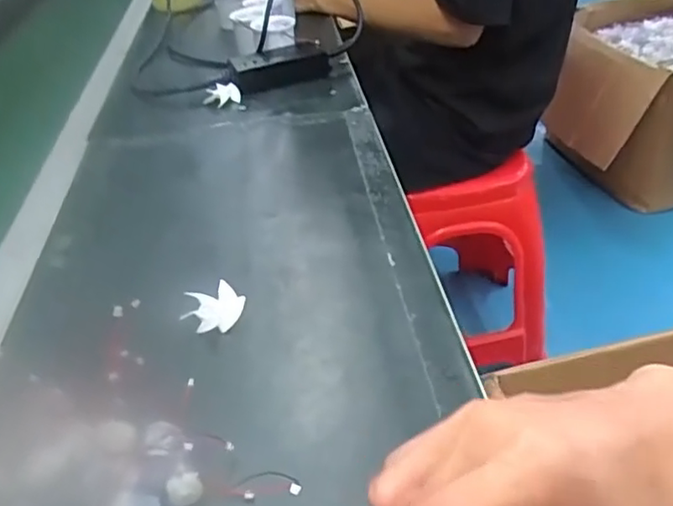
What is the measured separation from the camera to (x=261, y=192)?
56.3 cm

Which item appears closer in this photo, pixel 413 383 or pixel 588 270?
pixel 413 383

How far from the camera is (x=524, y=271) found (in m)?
1.175

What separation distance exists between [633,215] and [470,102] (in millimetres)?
1016

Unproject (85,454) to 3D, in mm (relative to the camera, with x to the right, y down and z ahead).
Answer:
(-131, 105, 324)

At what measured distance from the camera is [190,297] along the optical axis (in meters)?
0.423

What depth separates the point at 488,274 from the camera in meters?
1.550

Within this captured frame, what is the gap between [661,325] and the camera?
1.792 metres

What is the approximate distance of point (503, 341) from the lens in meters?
1.196

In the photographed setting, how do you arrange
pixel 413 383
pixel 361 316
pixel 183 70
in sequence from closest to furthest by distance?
pixel 413 383
pixel 361 316
pixel 183 70

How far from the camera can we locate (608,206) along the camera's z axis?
179.7 cm

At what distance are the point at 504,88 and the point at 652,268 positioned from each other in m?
1.078

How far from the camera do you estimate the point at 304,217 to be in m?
0.521

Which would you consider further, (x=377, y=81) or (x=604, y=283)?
(x=604, y=283)

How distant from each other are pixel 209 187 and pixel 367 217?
156mm

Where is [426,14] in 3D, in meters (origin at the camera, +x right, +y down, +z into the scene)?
(0.129, -0.339, 0.886)

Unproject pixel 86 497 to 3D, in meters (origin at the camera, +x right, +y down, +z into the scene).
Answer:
(-0.122, 0.119, 0.303)

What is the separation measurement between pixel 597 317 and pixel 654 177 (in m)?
0.411

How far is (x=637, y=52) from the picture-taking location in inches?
76.04

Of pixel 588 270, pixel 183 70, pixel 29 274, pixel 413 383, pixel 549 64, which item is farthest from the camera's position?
pixel 588 270

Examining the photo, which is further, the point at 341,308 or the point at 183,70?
the point at 183,70

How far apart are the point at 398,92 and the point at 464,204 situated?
0.722 ft

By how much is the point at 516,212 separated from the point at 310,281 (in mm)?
722
